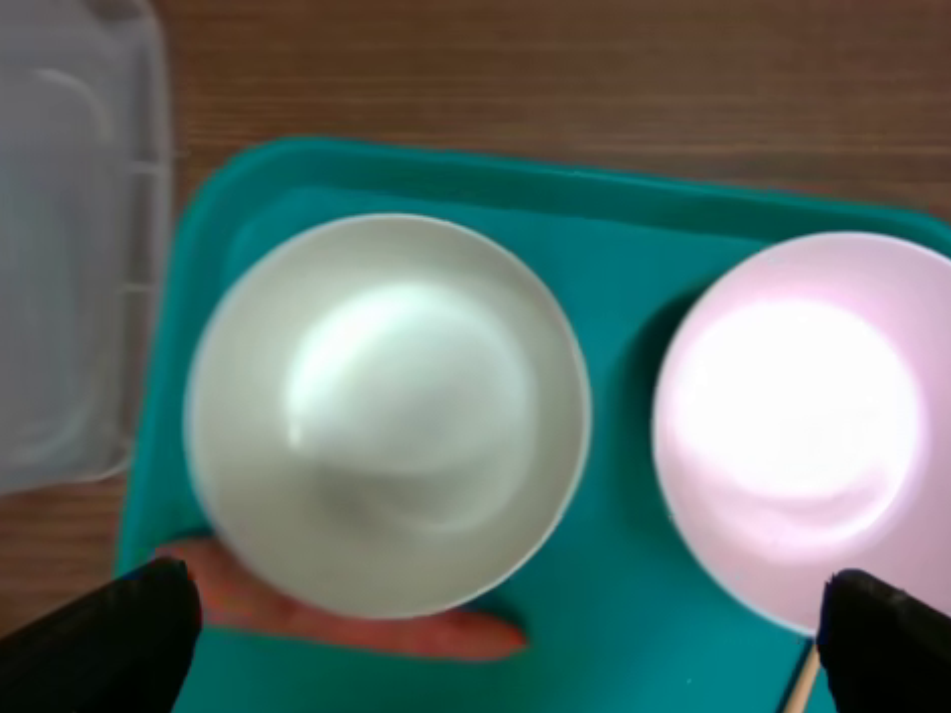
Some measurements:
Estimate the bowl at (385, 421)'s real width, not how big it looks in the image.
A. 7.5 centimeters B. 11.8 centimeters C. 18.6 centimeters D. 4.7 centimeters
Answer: B
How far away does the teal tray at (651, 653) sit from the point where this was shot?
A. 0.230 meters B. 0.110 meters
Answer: A
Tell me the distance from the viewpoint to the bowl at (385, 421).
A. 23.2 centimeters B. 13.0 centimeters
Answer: A
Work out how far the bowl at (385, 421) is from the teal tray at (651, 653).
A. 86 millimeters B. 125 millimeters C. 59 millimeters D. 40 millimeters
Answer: B
